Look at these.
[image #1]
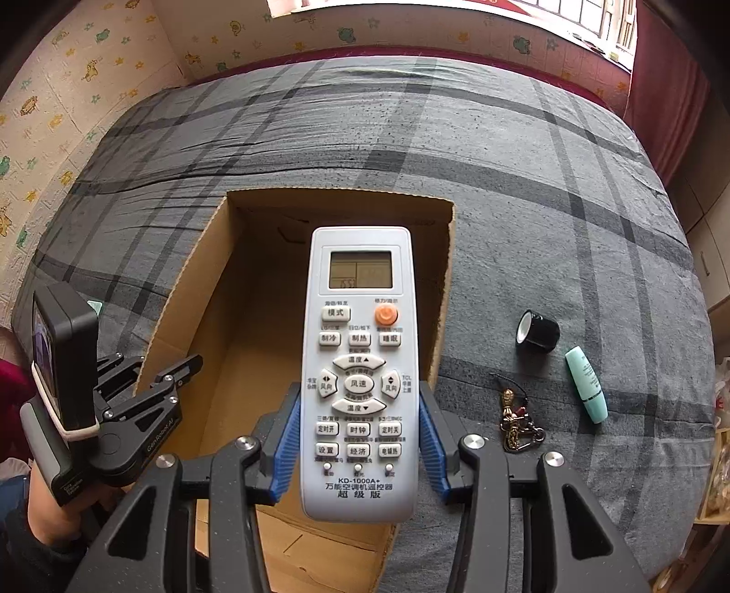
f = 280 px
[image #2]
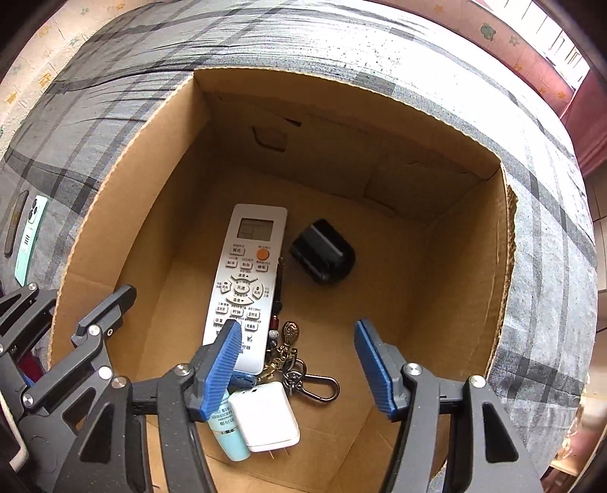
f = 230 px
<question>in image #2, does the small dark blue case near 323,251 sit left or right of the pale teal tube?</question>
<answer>right</answer>
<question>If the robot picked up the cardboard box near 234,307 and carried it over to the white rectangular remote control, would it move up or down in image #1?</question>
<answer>down</answer>
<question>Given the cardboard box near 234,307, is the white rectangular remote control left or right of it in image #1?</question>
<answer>right</answer>
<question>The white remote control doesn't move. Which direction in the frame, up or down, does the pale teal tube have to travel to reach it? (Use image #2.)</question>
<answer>up</answer>
